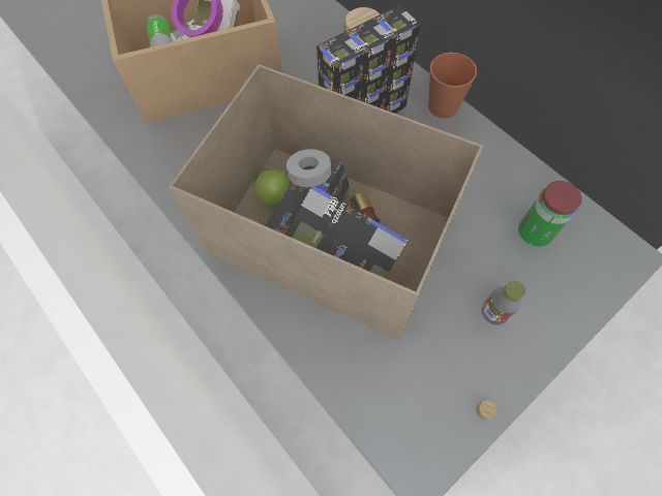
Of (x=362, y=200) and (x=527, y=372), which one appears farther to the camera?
(x=362, y=200)

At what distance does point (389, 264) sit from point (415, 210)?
19.5cm

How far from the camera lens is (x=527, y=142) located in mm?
1364

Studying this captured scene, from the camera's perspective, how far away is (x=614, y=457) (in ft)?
5.190

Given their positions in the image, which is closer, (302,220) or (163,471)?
(163,471)

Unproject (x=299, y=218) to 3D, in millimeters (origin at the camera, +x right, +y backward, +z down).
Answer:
(-50, -781, -46)

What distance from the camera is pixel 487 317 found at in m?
0.829

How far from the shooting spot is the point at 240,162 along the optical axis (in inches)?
34.55

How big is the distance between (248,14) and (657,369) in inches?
67.40

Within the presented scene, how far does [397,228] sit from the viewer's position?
915mm

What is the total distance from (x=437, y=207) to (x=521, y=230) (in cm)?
15.6

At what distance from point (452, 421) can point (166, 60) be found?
2.635 feet

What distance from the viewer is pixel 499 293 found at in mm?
771

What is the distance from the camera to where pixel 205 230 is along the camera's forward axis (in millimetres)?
799

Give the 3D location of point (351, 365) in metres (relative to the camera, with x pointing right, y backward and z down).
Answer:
(0.033, -0.811, 0.192)

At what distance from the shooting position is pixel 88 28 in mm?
1158

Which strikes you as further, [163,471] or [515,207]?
[515,207]
